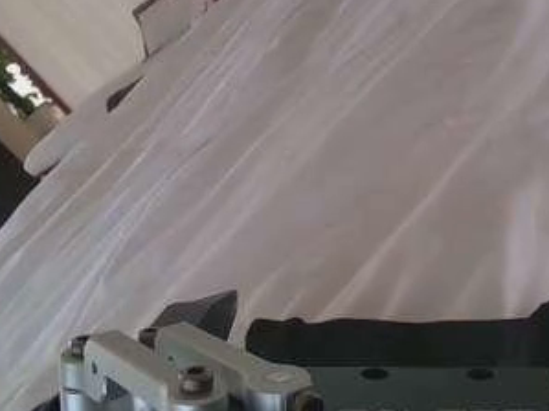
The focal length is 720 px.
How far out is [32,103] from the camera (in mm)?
5486

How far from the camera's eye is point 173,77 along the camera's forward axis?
1.228 meters

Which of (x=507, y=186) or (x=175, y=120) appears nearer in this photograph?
(x=507, y=186)

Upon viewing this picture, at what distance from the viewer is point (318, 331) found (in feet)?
1.144

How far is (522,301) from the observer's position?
0.919 feet

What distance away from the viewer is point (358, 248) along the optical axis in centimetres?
39.9

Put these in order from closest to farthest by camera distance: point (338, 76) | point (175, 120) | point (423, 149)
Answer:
point (423, 149) → point (338, 76) → point (175, 120)

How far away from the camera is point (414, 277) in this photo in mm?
345

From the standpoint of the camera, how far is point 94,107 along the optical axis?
3967mm

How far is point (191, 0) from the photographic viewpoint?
12.408 ft

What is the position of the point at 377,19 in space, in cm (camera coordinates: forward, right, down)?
(69.6, 10.2, -18.5)

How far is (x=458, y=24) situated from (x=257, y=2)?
761mm

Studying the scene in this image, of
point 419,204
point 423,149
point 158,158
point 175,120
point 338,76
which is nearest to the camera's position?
point 419,204

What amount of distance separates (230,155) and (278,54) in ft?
0.747

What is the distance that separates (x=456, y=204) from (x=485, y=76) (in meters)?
0.120

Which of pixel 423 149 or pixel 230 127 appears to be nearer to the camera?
pixel 423 149

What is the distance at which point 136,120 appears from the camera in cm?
112.5

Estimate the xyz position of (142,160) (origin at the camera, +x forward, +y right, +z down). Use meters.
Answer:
(0.900, -0.157, -0.056)

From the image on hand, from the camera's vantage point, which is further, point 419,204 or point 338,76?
point 338,76

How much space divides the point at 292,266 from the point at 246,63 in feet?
1.675

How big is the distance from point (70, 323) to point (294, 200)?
0.222 meters

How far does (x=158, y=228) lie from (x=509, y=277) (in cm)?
38.9

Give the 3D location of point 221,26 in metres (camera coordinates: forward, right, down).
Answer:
(1.358, -0.099, -0.337)
